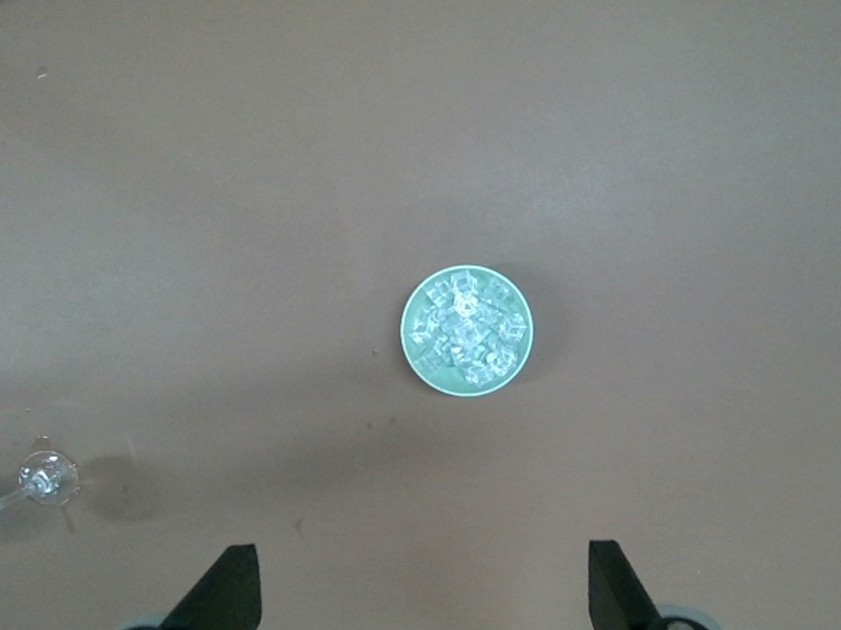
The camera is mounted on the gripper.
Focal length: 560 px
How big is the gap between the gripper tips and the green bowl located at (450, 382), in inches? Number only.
16.9
